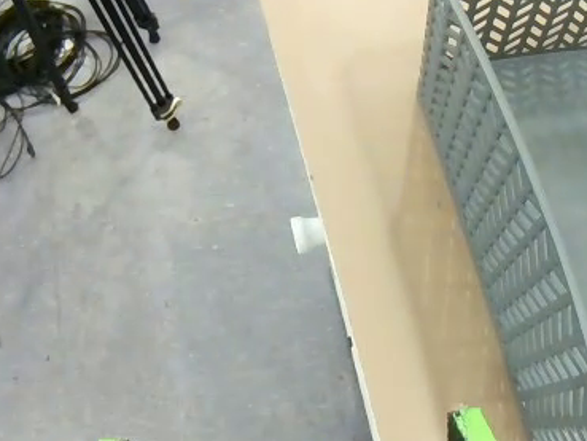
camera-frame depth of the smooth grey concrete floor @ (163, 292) 1256 mm, roughly.
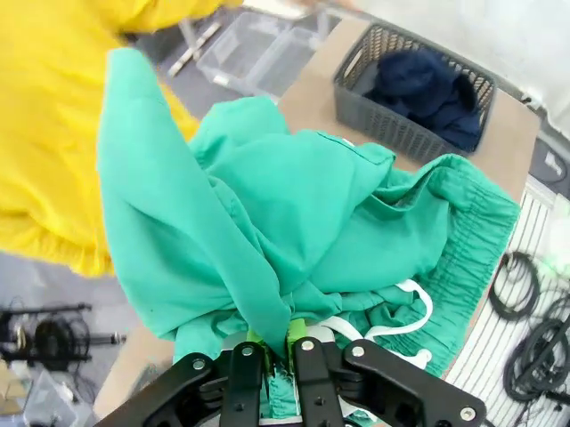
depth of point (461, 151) 502 mm, roughly.
